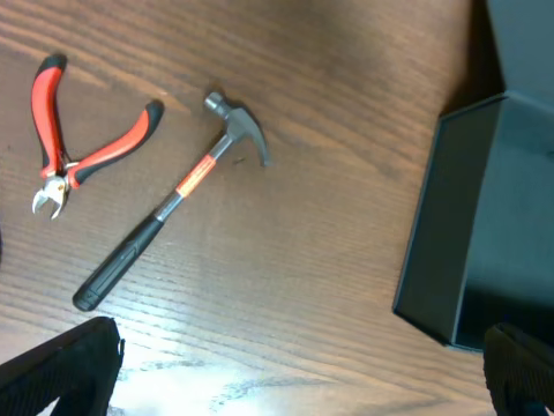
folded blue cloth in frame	NO
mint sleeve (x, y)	not in view
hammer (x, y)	x=169, y=208
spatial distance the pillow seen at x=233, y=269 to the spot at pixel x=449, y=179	no pillow visible
